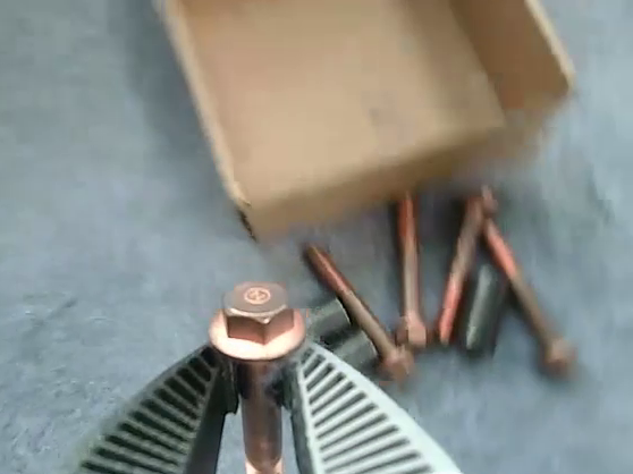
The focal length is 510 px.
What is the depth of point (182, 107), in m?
0.291
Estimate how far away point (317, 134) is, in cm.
27.3
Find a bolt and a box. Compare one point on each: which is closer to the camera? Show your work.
Bolt: at (558, 354), depth ≈ 22.9 cm
Box: at (336, 104), depth ≈ 27.6 cm
Comparison: 22.9 < 27.6
Answer: bolt
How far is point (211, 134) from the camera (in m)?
0.229
